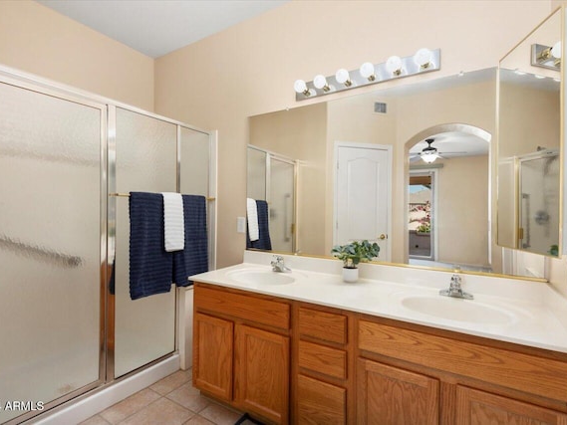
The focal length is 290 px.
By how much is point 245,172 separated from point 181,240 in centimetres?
69

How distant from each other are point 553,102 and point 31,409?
9.29 feet

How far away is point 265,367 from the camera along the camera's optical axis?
149cm

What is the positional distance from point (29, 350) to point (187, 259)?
3.14ft

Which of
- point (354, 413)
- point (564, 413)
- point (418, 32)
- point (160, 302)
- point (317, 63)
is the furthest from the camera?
point (160, 302)

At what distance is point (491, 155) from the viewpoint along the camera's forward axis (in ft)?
4.65

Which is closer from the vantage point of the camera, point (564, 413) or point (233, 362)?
point (564, 413)

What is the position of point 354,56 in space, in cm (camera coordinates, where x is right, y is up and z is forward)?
(45, 99, 180)

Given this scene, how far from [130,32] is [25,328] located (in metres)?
2.30

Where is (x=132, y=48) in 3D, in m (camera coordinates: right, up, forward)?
(-1.38, 1.51, 2.68)

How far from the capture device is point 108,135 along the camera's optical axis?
1873 mm

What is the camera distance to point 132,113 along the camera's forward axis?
2001mm

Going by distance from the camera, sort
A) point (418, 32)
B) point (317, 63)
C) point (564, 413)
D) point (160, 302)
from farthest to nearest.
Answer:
point (160, 302), point (317, 63), point (418, 32), point (564, 413)

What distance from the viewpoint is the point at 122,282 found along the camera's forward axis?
200cm

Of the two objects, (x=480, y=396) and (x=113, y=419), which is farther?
(x=113, y=419)

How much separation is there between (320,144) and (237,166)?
0.74 m

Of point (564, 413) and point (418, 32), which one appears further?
point (418, 32)

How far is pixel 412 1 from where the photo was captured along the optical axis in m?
1.60

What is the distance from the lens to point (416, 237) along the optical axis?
1.61 meters

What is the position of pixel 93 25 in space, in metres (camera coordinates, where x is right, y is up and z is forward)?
(-1.53, 1.51, 2.36)

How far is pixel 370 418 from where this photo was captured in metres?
1.20

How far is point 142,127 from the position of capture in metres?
2.08

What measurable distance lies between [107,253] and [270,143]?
1323 millimetres
